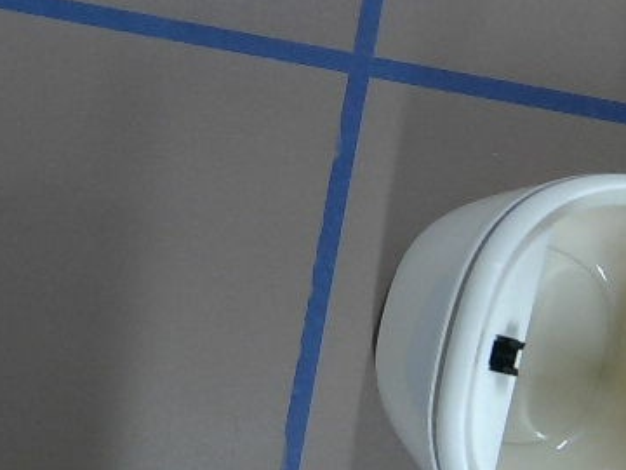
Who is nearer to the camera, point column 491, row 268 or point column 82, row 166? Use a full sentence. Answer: Between point column 491, row 268 and point column 82, row 166, the one that comes first in depth is point column 491, row 268.
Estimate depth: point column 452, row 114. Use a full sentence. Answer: Measured from the camera, point column 452, row 114 is 15.5 in away.
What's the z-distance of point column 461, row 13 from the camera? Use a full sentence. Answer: The distance between the lens and point column 461, row 13 is 15.5 in.
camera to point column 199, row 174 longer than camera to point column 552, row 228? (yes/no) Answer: Yes
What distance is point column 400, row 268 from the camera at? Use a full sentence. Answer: The distance from the camera to point column 400, row 268 is 14.8 in.
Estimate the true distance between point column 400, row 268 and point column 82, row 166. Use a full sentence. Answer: The actual distance between point column 400, row 268 and point column 82, row 166 is close to 6.2 in.
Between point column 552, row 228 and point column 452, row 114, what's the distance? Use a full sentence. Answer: A string stretched from point column 552, row 228 to point column 452, row 114 would measure 5.7 in.
